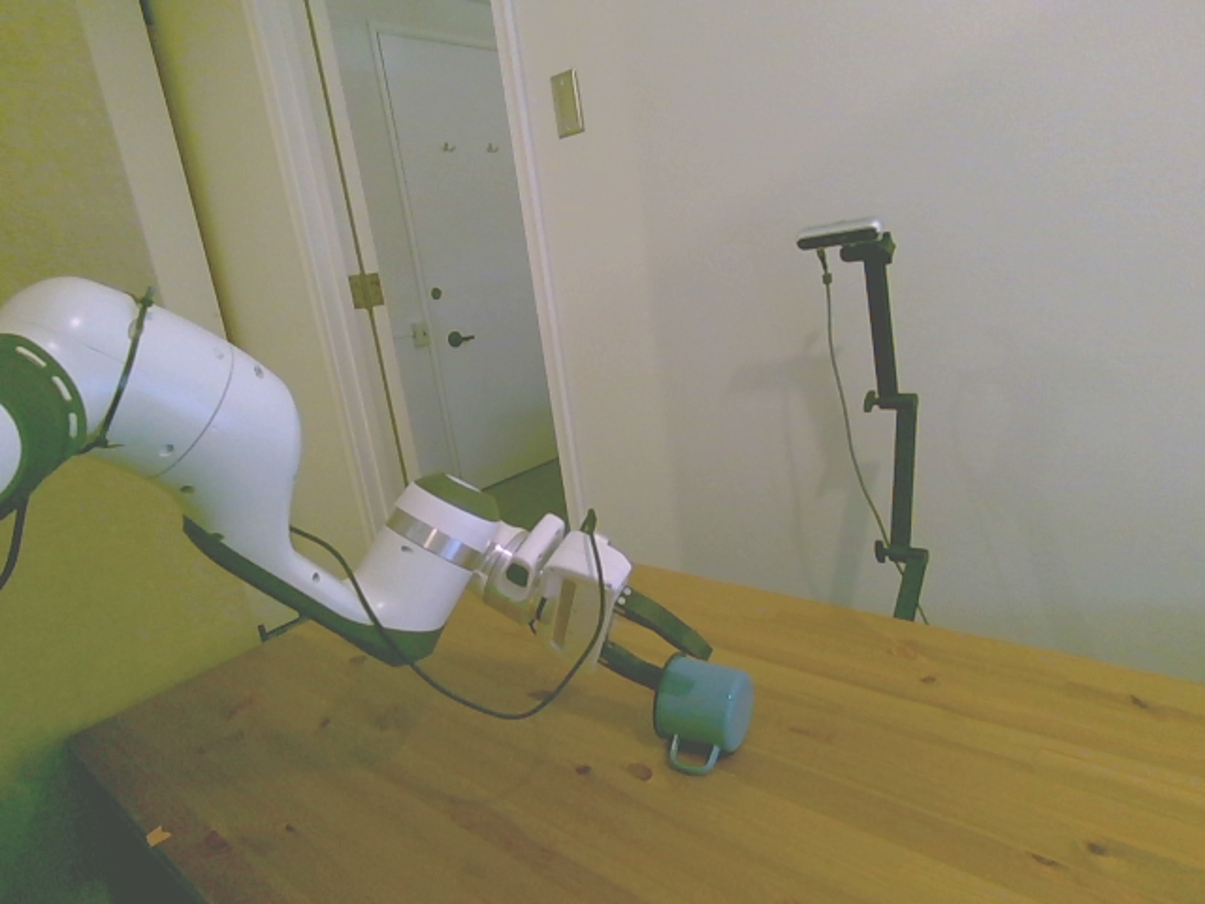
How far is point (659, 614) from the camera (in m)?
0.70
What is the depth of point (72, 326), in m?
0.43
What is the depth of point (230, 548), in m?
0.54
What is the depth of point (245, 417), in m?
0.50
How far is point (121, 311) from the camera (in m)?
0.45
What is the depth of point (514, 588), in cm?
72.4
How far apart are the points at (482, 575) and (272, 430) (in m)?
0.28
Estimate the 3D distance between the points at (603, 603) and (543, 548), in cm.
7.7
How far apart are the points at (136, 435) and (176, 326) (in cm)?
7.5
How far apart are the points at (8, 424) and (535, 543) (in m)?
0.42
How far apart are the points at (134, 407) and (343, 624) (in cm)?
25.2
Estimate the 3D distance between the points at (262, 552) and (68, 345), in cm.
19.4
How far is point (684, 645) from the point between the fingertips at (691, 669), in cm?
5.3
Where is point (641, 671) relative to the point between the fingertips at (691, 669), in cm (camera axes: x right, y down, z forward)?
-4.8, 1.2, 3.5
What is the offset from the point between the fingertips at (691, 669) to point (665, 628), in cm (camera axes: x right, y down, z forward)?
-2.9, -4.9, -3.5
